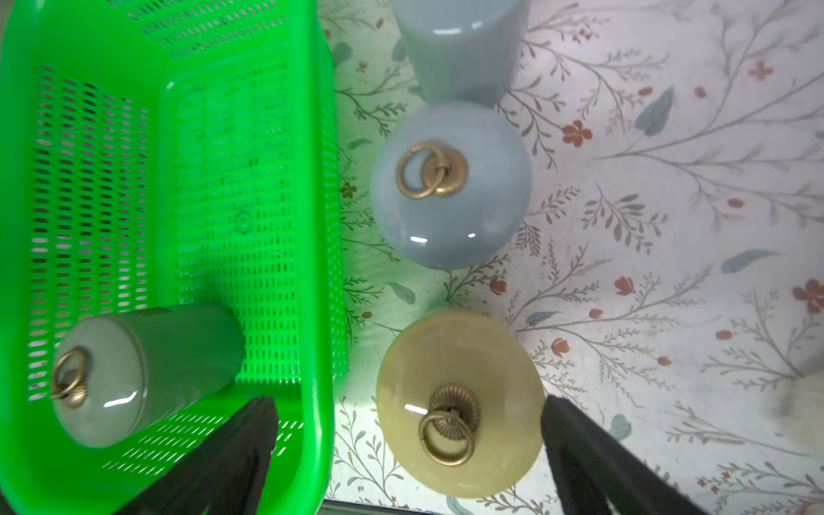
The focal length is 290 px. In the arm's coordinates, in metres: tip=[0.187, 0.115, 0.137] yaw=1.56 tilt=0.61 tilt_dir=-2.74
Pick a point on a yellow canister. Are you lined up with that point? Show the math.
Yellow canister: at (459, 401)
Going straight down, the gripper lands at: (431, 380)
Offset right in the picture ≈ 0.013 m
Offset up in the picture ≈ -0.006 m
Picture right, in the arm's axes = (cos(yaw), sin(yaw)) = (cos(1.56), sin(1.56)) = (0.011, 1.000)
Picture up, in the arm's axes = (-sin(yaw), cos(yaw)) = (-1.000, 0.011)
Move = offset right * picture right + offset up * picture up = 0.013 * (0.011, 1.000) + (-0.006) * (-1.000, 0.011) = (0.006, 0.013) m
Target = tip + move = (0.187, 0.115) + (0.006, 0.013) = (0.193, 0.128) m
Length of the move = sqrt(0.006^2 + 0.013^2) = 0.014 m
Lined up (within 0.02 m)? 0.014 < 0.02, so yes
